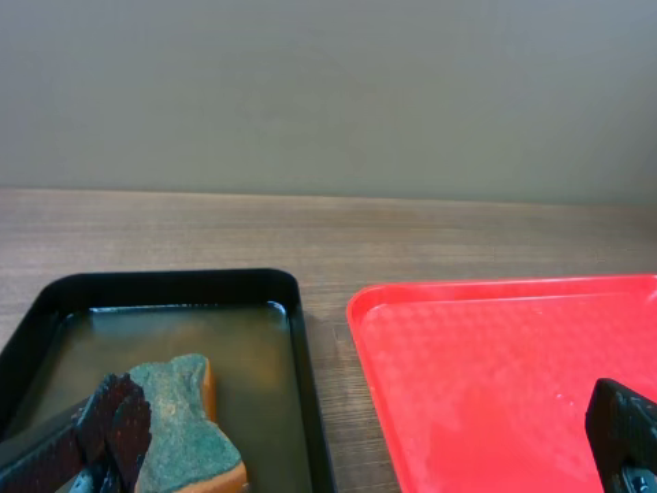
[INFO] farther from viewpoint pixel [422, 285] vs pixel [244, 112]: pixel [244, 112]
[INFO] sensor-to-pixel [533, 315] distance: 408 mm
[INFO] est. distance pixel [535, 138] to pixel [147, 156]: 537 mm
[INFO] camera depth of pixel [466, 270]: 477 mm
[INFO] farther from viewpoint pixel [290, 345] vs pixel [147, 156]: pixel [147, 156]
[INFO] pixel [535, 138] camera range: 633 mm
